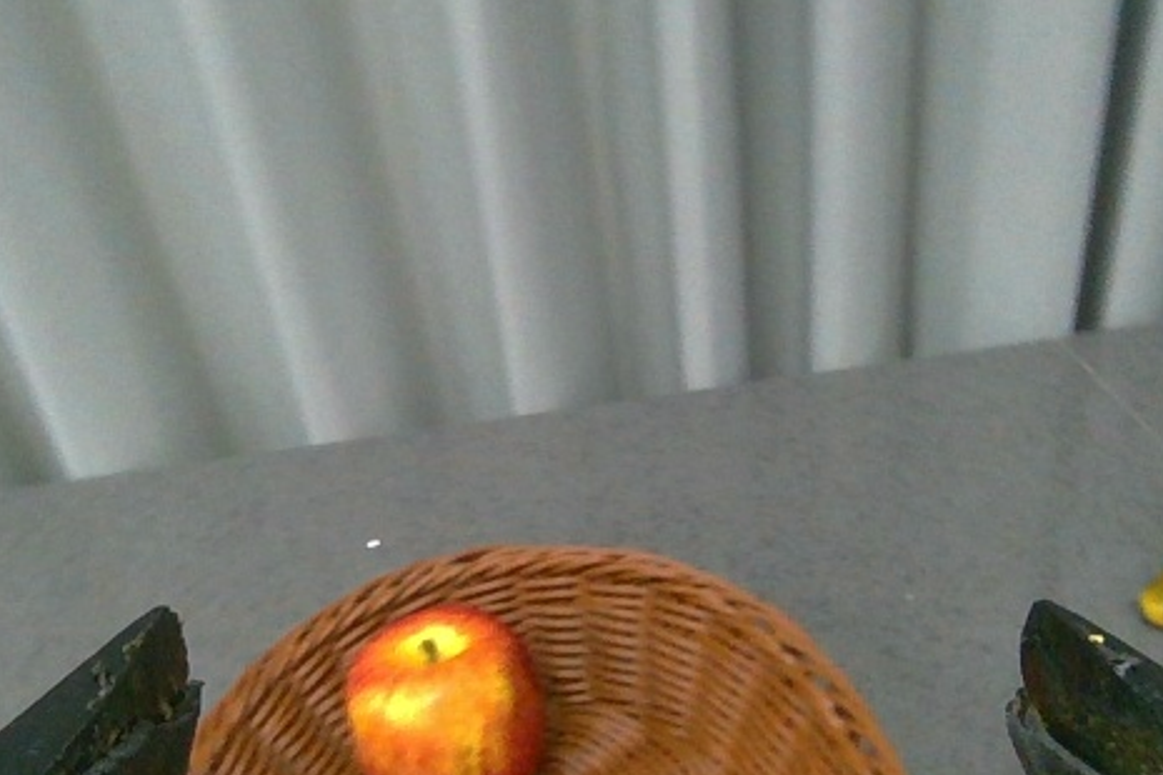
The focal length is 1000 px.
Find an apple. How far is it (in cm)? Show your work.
Position in the image: (441, 683)
Endpoints: (352, 747), (539, 690)
Span in the image = √((539 − 352)² + (747 − 690)²) = 195 px
Physical span ≈ 6.6 cm
Distance from the camera = focal length × physical span ÷ span in the image = 1000 × 6.6 ÷ 195 = 33.8 cm
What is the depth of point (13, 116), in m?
0.538
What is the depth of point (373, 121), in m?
0.577
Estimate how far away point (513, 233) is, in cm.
57.4
